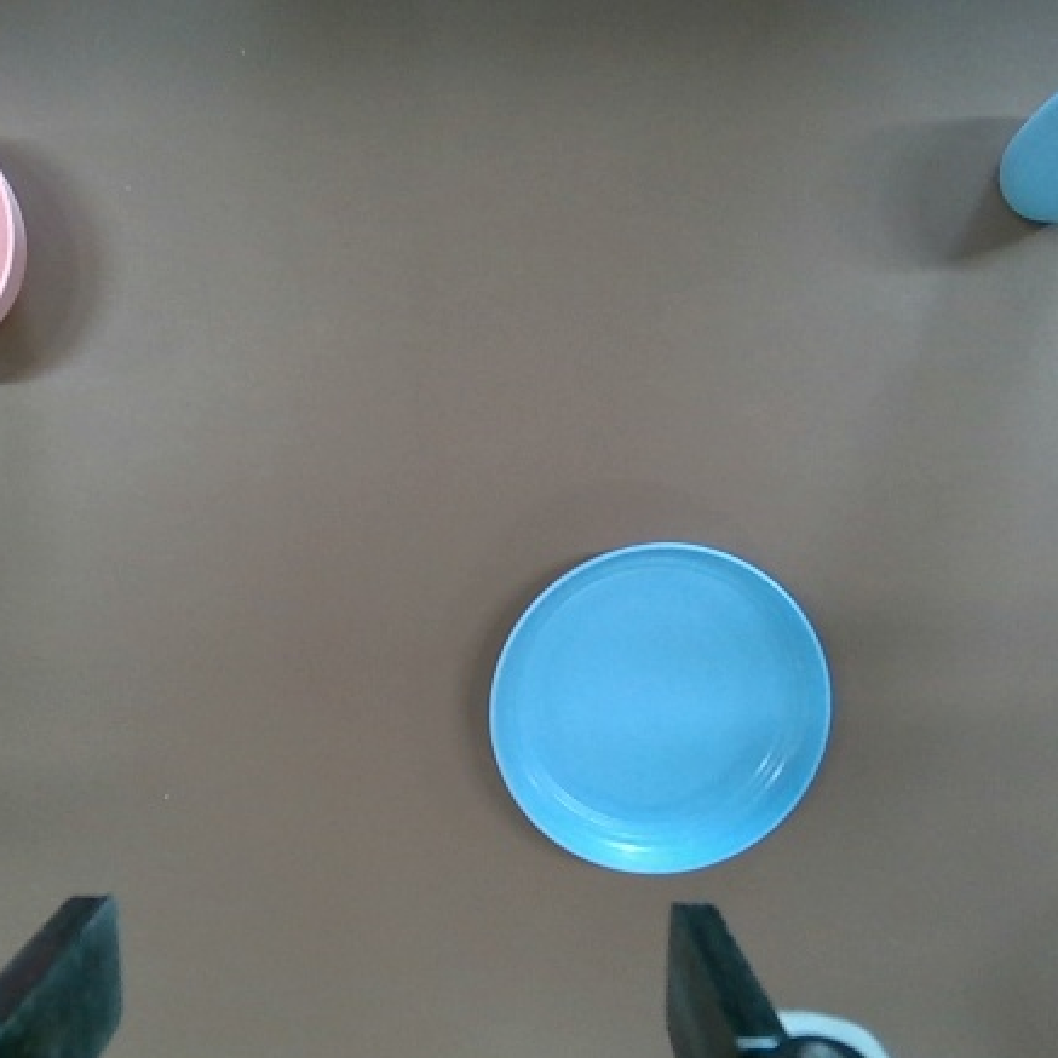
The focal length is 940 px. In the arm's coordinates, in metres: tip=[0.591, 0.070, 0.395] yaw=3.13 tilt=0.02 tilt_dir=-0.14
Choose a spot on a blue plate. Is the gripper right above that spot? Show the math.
Blue plate: pixel (659, 696)
Where the gripper would land: (452, 609)
Offset right in the image: about 0.124 m
Offset up in the image: about -0.054 m
Image right, in the arm's axes = (cos(yaw), sin(yaw)) = (cos(3.13), sin(3.13)) = (-1.000, 0.012)
Image up, in the arm's axes = (-sin(yaw), cos(yaw)) = (-0.012, -1.000)
Move = offset right * image right + offset up * image up = 0.124 * (-1.000, 0.012) + (-0.054) * (-0.012, -1.000) = (-0.123, 0.055) m
New position = tip + move = (0.591, 0.070) + (-0.123, 0.055) = (0.468, 0.125) m
Length of the move = sqrt((-0.123)^2 + 0.055^2) = 0.135 m
Lined up (within 0.02 m)? 0.135 >= 0.02, so no
